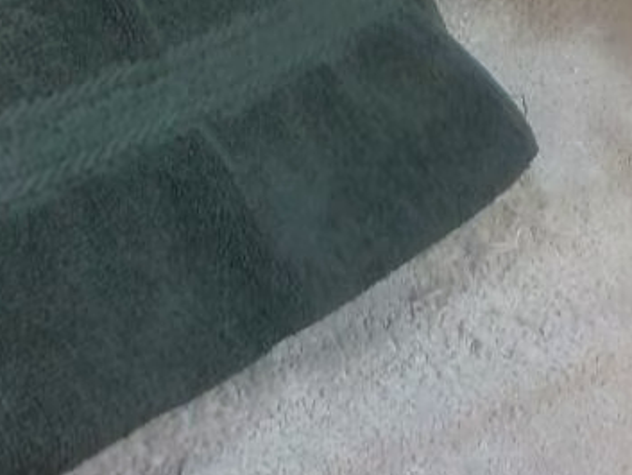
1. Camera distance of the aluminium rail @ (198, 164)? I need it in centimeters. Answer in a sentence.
I don't see any aluminium rail in this image.
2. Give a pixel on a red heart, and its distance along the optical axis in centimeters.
I can't find the red heart in this picture.
